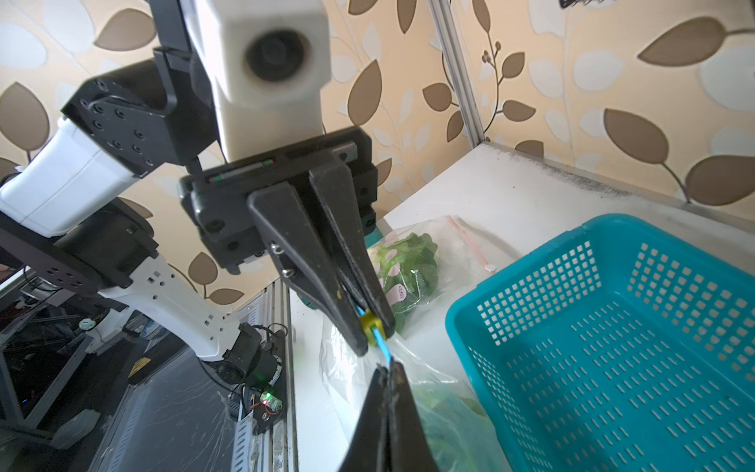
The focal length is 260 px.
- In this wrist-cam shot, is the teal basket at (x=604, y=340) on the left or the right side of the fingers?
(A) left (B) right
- B
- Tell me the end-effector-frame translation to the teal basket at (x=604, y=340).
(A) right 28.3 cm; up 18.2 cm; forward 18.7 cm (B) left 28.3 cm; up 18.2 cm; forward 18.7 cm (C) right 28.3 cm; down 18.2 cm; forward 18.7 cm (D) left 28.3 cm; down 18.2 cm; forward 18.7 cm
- C
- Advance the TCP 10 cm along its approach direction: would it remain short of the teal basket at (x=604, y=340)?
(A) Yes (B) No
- A
